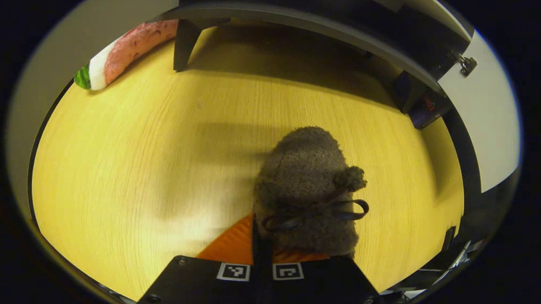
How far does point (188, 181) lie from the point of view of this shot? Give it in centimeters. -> Around 17.3 centimeters.
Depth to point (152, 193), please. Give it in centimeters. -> Around 15.7 centimeters.
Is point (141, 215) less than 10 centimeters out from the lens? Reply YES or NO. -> NO.
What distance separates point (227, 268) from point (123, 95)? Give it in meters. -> Around 0.308 meters.
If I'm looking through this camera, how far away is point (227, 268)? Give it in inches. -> Around 2.6 inches.
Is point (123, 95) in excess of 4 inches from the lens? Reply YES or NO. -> YES.
